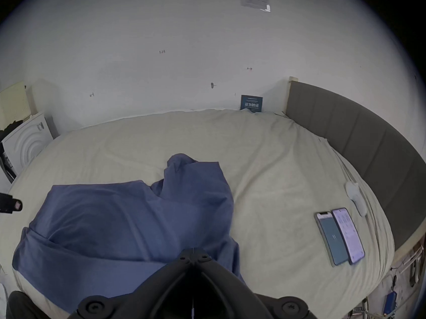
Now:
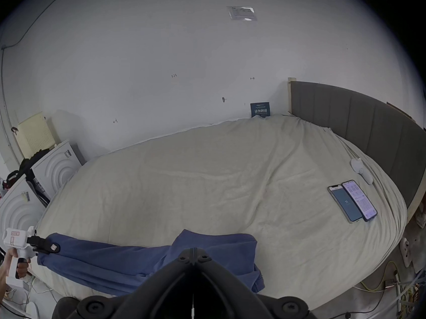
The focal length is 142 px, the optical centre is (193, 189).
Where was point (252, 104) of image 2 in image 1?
[243, 96]
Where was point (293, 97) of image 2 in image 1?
[290, 98]
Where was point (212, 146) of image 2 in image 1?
[184, 135]
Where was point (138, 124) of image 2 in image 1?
[114, 101]
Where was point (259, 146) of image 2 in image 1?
[239, 143]
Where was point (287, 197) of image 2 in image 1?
[261, 220]
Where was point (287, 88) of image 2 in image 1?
[286, 86]
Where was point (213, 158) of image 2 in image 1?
[179, 150]
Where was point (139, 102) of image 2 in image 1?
[119, 77]
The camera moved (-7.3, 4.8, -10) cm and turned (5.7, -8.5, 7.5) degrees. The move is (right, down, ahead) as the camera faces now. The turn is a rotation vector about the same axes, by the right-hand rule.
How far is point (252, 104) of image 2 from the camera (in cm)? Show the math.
Same point in image 1: (243, 96)
Lens distortion: too large to triangulate
Depth ≈ 98.7 cm
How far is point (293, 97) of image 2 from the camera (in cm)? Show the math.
Same point in image 1: (290, 98)
Lens distortion: too large to triangulate
Depth ≈ 78.5 cm
